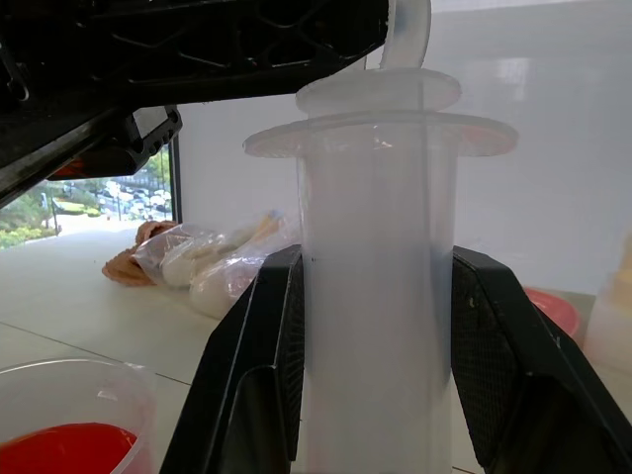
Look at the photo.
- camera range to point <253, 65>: 3.4 inches
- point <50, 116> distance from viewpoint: 3.3 inches
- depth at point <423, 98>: 3.2 inches
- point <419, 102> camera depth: 3.2 inches
